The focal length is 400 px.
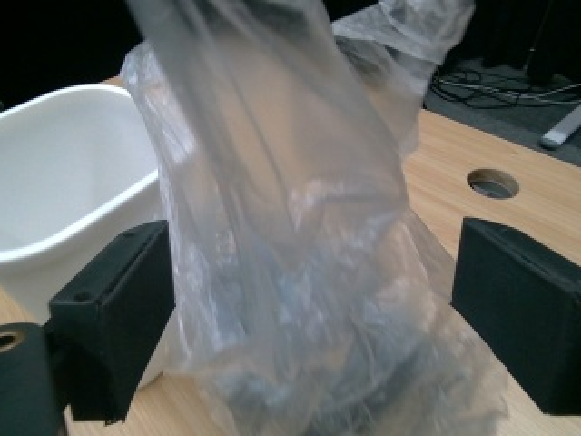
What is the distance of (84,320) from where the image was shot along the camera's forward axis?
6.1 centimetres

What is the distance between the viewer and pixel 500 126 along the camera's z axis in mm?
1665

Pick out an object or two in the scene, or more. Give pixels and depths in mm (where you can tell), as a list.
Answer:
- bag (296, 226)
- bin (33, 191): 241 mm

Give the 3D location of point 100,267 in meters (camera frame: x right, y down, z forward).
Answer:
(-0.035, 0.009, 0.072)

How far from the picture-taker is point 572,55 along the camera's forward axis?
1.758 metres

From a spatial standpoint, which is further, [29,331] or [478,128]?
[478,128]

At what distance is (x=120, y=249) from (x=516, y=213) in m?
0.388

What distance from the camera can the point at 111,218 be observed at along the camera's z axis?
175 millimetres

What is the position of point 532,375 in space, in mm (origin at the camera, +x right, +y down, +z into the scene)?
(45, 29, 74)

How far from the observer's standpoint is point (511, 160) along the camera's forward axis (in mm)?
434

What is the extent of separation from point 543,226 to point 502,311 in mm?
338

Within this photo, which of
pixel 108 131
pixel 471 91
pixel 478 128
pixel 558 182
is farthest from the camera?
pixel 471 91

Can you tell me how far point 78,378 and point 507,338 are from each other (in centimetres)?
8.0

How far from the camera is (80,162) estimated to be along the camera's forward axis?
25.6cm

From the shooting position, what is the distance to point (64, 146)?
249 mm

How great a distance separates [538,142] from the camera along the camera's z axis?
1.571 m

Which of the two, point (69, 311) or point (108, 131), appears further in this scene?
point (108, 131)

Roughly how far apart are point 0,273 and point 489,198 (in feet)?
1.290
